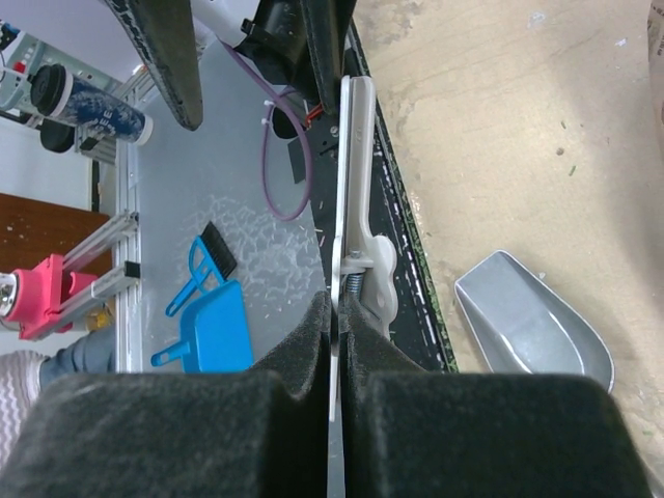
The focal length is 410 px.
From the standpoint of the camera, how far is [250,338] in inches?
21.11

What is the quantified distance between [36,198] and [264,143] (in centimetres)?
270.3

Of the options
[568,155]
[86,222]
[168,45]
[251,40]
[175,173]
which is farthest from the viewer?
[86,222]

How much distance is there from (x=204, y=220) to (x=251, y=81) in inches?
9.13

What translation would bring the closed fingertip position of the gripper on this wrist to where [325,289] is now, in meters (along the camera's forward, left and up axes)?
(0.327, 0.015, -0.026)

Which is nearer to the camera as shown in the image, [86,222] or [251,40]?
[251,40]

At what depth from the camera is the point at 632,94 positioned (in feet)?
1.096

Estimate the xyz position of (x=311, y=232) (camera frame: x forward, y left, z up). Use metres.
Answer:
(0.507, 0.034, 0.027)

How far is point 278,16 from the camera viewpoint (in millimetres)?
413

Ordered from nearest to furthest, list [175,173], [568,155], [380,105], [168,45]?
[168,45], [568,155], [380,105], [175,173]

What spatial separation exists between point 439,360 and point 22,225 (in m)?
2.780

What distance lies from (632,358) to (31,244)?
9.421 ft

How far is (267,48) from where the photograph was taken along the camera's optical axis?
16.58 inches

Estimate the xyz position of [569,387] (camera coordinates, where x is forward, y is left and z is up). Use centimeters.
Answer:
(3.4, -1.9, -1.1)

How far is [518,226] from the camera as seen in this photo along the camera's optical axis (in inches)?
14.55

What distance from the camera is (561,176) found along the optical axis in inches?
13.97

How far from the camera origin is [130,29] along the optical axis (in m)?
0.133

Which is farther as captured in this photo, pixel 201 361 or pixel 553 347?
pixel 201 361

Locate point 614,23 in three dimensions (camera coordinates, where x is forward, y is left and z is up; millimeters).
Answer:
(352, -241, 202)

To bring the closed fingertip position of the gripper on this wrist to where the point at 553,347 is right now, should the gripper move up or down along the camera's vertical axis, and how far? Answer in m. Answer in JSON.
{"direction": "down", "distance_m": 0.060}

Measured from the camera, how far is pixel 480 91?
41.6cm

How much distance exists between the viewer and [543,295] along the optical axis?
33.2cm

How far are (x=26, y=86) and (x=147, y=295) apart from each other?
0.719m

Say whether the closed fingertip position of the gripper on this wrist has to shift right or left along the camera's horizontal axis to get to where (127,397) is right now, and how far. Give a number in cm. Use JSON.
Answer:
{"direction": "left", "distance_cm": 1.6}

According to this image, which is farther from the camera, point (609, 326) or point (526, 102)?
point (526, 102)

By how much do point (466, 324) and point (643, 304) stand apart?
13.8 centimetres

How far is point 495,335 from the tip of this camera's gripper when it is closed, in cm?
24.9
